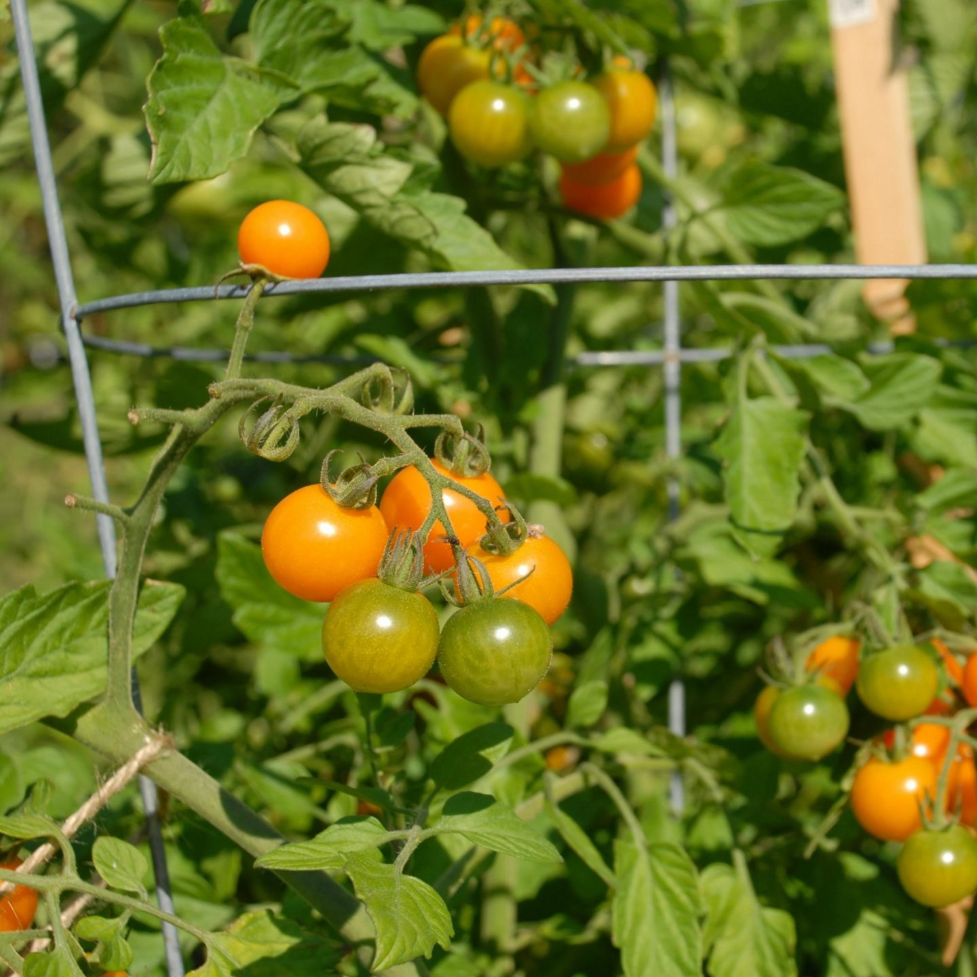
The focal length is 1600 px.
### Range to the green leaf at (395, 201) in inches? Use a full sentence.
The depth of the green leaf at (395, 201) is 15.8 inches.

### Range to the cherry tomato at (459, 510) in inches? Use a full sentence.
The depth of the cherry tomato at (459, 510) is 13.3 inches.

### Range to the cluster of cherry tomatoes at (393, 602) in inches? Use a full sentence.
The depth of the cluster of cherry tomatoes at (393, 602) is 12.0 inches.

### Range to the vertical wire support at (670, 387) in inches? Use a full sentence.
The depth of the vertical wire support at (670, 387) is 20.9 inches.

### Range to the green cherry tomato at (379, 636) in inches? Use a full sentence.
The depth of the green cherry tomato at (379, 636) is 11.9 inches.

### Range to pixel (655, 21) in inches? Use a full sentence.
The depth of pixel (655, 21) is 18.9 inches.

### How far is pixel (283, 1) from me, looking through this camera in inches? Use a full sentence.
From the lens, pixel (283, 1) is about 15.7 inches away.

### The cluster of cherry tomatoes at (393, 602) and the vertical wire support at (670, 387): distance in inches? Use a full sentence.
The straight-line distance between the cluster of cherry tomatoes at (393, 602) and the vertical wire support at (670, 387) is 9.6 inches.

